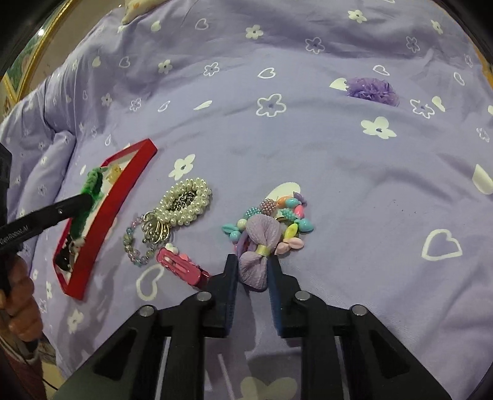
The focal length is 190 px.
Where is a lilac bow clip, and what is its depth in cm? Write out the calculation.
Position in the image: (262, 228)
Edges: (248, 285), (267, 216)
Size in pixels = √((267 − 248)² + (285 − 216)²) = 72 px
True size ≈ 5.0 cm
Distance = focal length × true size ÷ size in pixels = 190 × 5.0 ÷ 72 = 13.2 cm
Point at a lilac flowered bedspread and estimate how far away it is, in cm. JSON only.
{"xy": [235, 88], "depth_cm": 30.6}
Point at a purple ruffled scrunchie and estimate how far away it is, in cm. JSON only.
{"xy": [372, 89], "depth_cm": 17.3}
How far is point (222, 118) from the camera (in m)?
0.26
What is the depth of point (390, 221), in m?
0.12
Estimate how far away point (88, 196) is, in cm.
13.6
